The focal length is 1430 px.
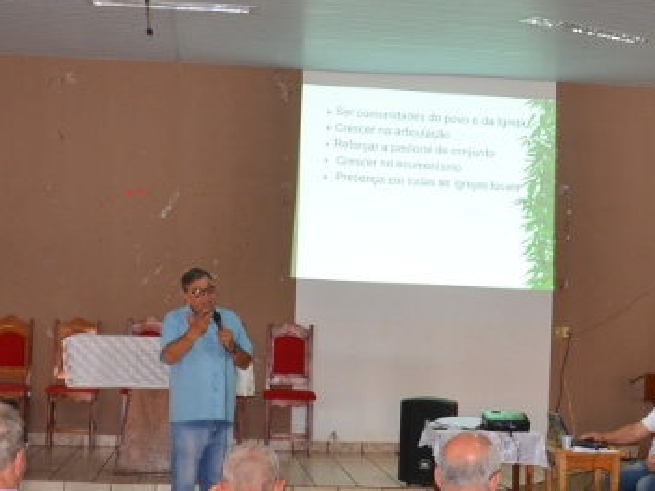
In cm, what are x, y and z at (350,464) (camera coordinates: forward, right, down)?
(1051, 17, 160)

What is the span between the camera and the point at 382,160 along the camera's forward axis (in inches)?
436

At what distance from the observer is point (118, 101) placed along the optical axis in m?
11.2

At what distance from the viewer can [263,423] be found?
11.2 metres

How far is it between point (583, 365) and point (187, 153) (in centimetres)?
357

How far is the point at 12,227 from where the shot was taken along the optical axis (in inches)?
438

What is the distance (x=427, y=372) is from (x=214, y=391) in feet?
14.8

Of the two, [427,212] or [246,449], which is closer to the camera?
[246,449]

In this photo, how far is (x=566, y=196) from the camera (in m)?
11.4

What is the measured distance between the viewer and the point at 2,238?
11141 millimetres

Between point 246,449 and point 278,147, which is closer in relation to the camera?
point 246,449

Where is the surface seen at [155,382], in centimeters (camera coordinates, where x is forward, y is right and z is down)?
(917, -109, 87)

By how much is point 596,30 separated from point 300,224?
2.86 meters

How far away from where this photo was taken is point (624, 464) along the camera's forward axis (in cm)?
902

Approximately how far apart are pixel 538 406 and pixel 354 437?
148 cm

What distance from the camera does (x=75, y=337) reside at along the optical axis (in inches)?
363

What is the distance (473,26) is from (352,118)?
1.90m

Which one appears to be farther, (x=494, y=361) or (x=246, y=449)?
(x=494, y=361)

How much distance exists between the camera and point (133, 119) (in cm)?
1123

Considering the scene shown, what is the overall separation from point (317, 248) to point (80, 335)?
2.48 metres

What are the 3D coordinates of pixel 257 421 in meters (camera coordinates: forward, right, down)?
(11.16, -0.54, 1.37)
